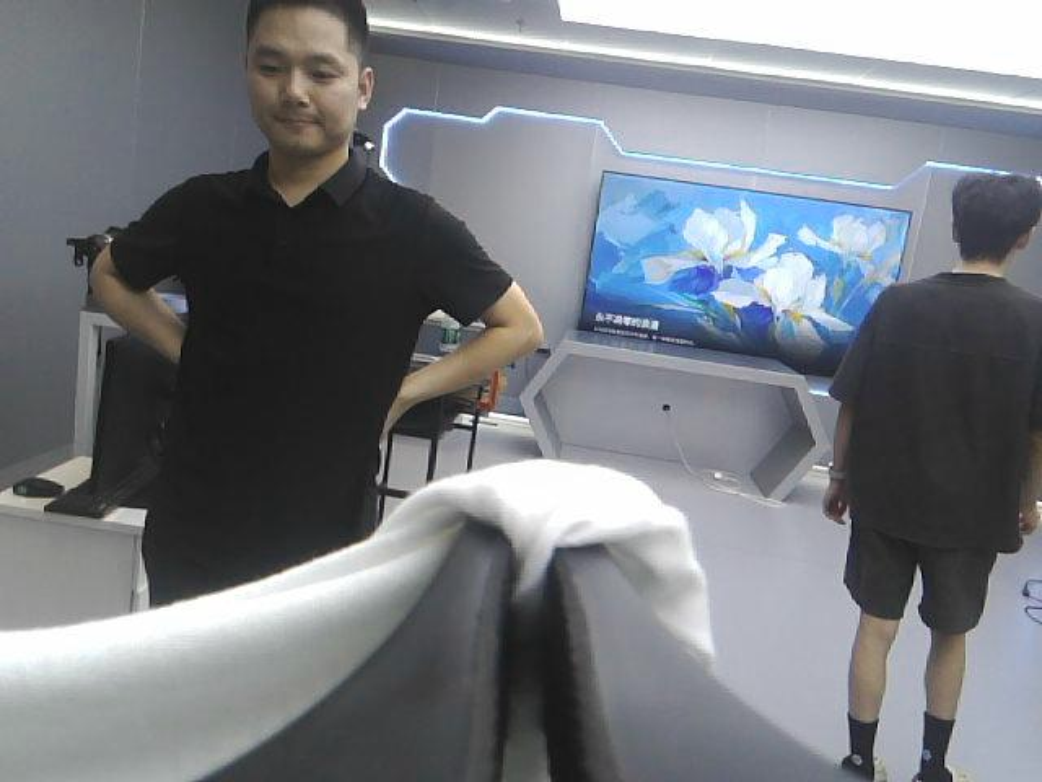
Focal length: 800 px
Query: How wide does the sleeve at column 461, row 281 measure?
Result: 0.15 m
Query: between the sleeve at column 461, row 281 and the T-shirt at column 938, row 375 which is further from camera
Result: The T-shirt
